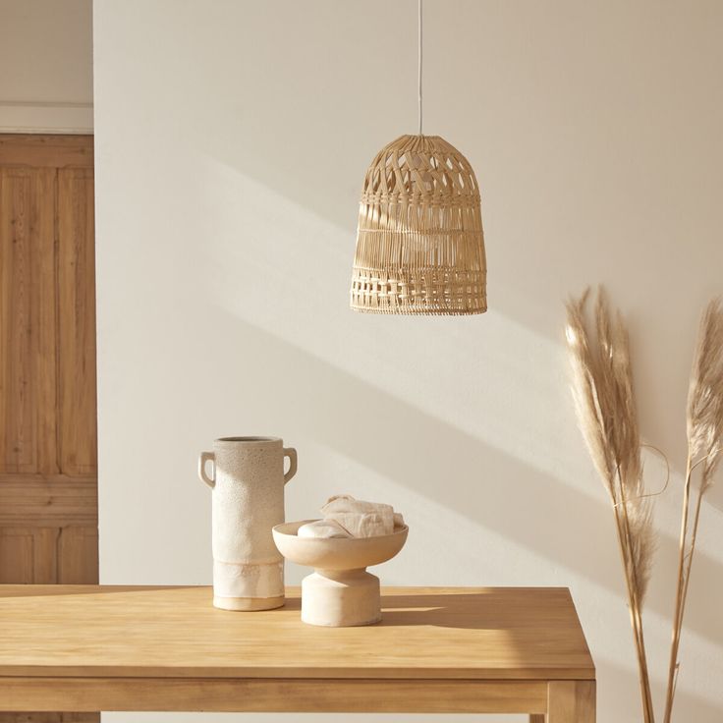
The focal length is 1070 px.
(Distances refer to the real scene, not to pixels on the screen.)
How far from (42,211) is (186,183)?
976 mm

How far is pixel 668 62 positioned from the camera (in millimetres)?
3754

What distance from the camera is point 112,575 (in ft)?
12.8

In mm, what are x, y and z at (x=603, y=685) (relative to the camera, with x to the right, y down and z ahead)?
(868, 1160, 3836)

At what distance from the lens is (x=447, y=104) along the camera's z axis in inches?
149

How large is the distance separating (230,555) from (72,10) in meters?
2.88

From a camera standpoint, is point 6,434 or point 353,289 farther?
point 6,434

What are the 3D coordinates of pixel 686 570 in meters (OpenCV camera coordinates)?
(1.15, 0.74, 3.79)

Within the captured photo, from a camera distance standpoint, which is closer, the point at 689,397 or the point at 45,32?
the point at 689,397

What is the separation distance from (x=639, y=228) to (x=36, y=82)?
99.5 inches

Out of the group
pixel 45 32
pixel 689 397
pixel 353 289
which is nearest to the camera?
pixel 353 289

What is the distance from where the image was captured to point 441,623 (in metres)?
2.42

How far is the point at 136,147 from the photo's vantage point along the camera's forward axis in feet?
12.6

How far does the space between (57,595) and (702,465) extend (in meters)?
2.25

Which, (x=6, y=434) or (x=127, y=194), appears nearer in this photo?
(x=127, y=194)

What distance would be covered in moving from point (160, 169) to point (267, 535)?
1804mm

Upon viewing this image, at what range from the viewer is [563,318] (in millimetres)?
3816

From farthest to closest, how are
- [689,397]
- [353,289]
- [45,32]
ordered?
[45,32], [689,397], [353,289]

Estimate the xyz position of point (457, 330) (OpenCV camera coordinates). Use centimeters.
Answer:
(34, -11, 383)

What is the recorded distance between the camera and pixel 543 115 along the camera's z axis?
12.4ft

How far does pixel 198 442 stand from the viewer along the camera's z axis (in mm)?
3883

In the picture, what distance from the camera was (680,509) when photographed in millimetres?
3801

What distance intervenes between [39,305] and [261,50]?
1.51 meters
